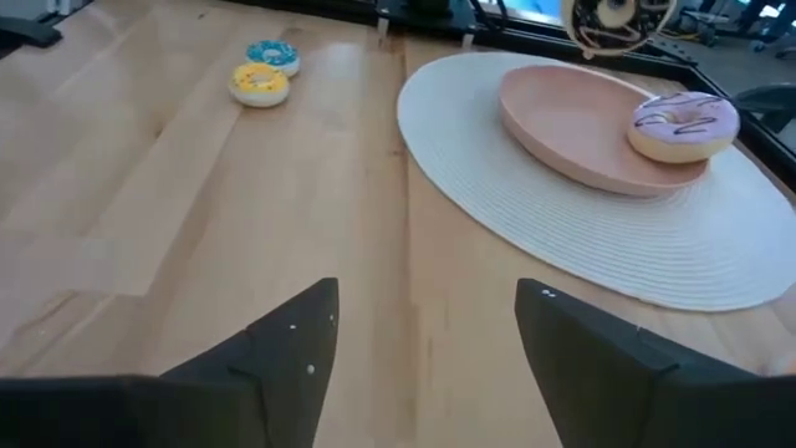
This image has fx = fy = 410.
To line the gripper up with the purple donut, it should move 9 inches right and 1 inch up.
